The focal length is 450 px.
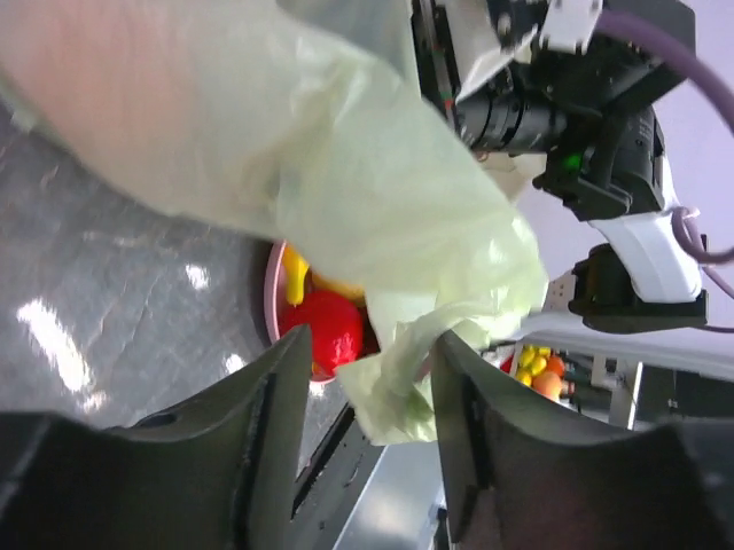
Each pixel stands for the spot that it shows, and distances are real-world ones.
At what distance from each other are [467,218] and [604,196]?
15.4 centimetres

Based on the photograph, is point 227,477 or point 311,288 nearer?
point 227,477

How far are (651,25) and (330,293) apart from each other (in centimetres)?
28.8

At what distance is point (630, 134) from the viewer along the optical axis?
0.921 feet

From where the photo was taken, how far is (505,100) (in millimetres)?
256

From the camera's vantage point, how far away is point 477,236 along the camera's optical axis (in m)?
0.186

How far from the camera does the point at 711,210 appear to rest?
721 mm

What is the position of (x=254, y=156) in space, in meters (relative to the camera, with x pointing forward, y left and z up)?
(0.205, 0.055, 0.055)

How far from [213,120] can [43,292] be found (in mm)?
138

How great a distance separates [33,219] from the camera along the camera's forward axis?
231 millimetres

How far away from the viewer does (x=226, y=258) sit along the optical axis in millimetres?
356

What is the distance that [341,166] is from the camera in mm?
192

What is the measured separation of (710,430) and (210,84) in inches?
8.08

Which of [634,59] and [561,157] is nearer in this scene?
[634,59]

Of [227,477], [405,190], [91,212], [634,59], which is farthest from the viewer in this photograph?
[91,212]

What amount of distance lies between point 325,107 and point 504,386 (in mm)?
146

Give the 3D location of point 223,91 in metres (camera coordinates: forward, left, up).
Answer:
(0.190, 0.064, 0.079)

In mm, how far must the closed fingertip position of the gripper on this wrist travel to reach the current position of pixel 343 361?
247

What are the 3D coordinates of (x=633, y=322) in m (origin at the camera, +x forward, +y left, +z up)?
(0.477, -0.278, -0.049)

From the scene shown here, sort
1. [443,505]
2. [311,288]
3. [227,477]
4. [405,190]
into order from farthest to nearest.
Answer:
[443,505]
[311,288]
[405,190]
[227,477]

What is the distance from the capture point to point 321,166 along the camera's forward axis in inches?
7.73

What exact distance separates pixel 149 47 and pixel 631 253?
1.262ft

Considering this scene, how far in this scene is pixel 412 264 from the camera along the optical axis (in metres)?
0.199

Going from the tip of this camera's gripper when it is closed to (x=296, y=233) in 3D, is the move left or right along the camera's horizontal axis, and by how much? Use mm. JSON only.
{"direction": "left", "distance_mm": 36}

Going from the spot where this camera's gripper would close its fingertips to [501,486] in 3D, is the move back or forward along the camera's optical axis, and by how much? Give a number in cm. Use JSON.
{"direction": "back", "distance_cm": 8.2}

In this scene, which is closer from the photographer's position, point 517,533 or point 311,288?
point 517,533

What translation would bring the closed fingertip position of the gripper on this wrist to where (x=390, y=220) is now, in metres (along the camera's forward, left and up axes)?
(0.044, -0.009, 0.043)
